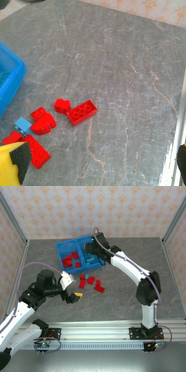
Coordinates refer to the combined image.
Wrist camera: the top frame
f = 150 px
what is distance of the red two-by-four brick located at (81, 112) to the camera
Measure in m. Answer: 0.356
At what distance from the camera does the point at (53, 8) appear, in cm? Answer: 68.0
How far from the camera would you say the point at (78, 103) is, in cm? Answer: 38.8
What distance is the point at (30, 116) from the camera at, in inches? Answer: 14.4
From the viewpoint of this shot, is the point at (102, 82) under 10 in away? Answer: no
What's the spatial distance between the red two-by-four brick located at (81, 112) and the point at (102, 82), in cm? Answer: 11.6
